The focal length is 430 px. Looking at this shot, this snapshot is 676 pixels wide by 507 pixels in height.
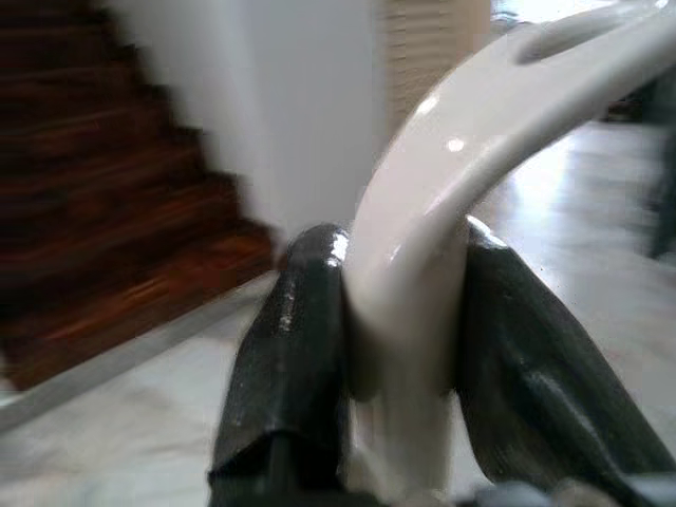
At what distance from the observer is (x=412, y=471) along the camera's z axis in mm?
86

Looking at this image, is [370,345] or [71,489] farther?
[71,489]

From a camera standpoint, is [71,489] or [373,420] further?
[71,489]

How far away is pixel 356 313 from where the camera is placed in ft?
0.220

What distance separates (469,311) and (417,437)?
0.098 ft

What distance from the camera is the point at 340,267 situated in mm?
73

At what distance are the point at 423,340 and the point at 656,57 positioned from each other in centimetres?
6.3

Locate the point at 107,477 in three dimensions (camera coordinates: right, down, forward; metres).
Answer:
(-0.471, 0.471, 0.864)

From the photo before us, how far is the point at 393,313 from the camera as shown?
2.50 inches

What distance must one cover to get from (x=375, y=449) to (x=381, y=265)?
0.140 ft

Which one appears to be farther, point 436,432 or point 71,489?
point 71,489

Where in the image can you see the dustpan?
[465, 148]

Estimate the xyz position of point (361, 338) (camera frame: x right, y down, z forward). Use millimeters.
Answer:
(4, 15, 68)

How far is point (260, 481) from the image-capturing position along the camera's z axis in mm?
81

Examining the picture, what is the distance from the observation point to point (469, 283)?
6.8 cm

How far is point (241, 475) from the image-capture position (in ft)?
0.279

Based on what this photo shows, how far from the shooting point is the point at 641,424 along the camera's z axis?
0.080 meters

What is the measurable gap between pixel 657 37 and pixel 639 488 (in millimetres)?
75
